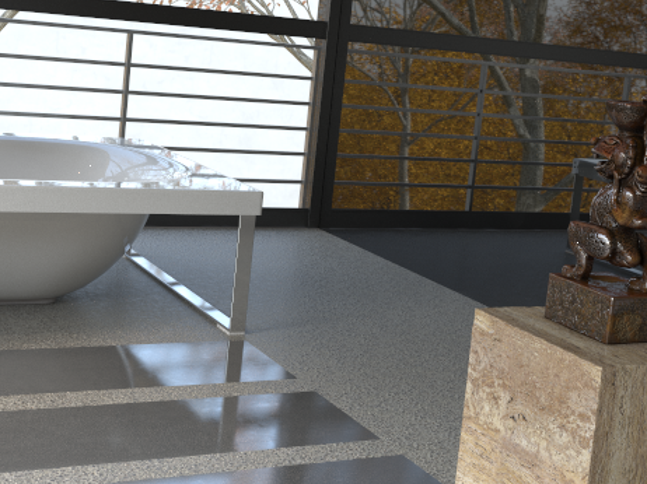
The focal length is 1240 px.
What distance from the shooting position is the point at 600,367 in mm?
1713

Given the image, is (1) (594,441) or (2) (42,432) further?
(2) (42,432)

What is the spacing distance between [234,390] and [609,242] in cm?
204

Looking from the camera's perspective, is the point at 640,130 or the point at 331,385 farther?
the point at 331,385

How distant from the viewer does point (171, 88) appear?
25.7 feet

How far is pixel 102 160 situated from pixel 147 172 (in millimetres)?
317

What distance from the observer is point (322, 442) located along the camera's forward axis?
11.1 feet

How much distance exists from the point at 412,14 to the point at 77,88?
3.96 meters

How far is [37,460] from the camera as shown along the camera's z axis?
10.1 feet

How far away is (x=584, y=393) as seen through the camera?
175 cm

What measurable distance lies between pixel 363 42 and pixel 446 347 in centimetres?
217

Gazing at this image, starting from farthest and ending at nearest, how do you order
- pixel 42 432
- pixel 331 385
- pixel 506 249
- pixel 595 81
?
pixel 506 249 → pixel 595 81 → pixel 331 385 → pixel 42 432

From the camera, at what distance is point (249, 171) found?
8.24 metres

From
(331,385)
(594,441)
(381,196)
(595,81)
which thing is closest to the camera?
(594,441)

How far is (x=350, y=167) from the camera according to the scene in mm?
6229

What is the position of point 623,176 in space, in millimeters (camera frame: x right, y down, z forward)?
(454, -98, 1852)

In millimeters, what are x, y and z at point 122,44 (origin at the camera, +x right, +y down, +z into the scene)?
(-1220, -1208, 7589)

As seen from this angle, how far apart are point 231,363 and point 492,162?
1622 millimetres

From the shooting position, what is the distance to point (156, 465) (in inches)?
123

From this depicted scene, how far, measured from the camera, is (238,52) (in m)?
8.04

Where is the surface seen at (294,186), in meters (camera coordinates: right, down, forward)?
(-0.19, -0.38, 8.47)

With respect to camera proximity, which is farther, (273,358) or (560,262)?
(560,262)

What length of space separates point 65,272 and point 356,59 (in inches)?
91.2
